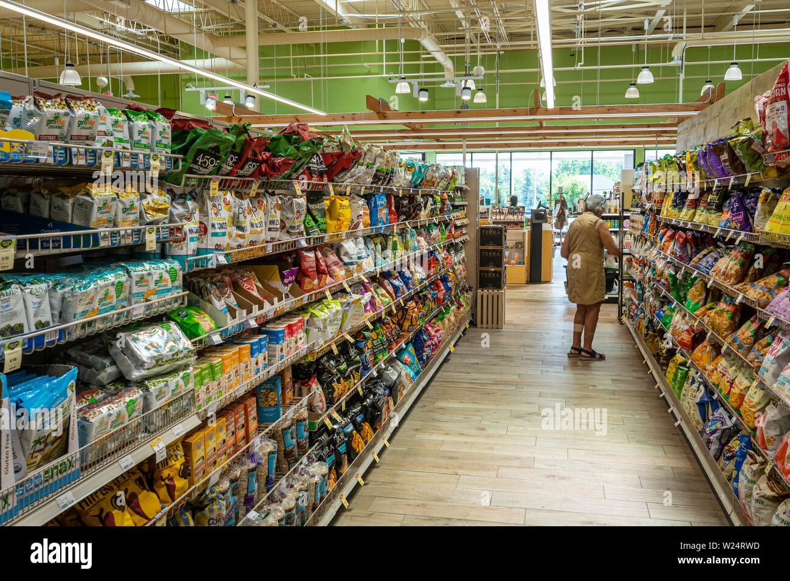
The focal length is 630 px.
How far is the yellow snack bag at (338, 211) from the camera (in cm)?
389.5
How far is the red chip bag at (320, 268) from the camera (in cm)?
375.8
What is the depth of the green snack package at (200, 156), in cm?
232.2
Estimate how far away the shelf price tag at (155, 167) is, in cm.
209.6
